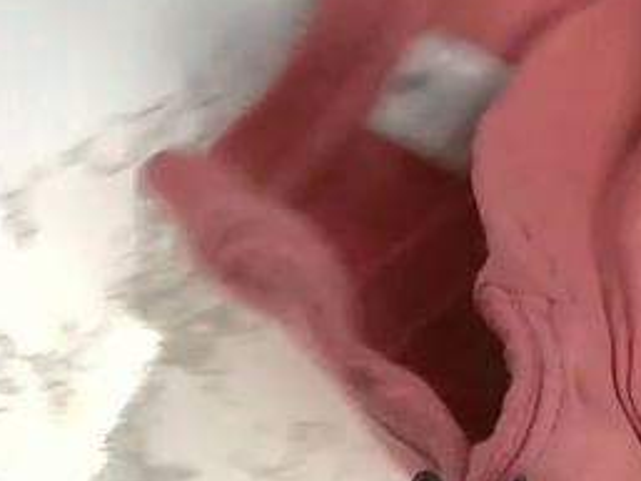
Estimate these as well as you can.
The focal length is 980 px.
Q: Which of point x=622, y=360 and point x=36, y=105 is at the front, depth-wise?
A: point x=36, y=105
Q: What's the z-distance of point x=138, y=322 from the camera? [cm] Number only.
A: 23.6
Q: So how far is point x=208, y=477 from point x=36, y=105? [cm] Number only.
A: 9.6
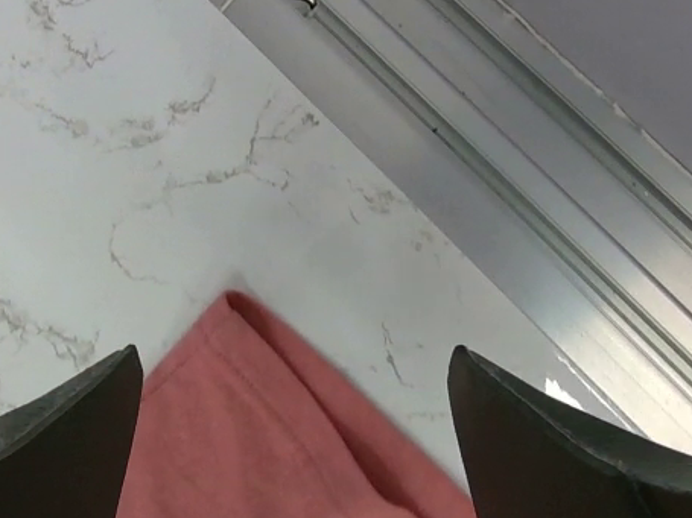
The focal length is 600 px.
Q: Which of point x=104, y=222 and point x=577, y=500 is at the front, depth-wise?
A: point x=577, y=500
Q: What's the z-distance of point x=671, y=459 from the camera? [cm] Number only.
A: 8.3
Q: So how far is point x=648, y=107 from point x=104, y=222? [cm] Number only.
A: 19.2
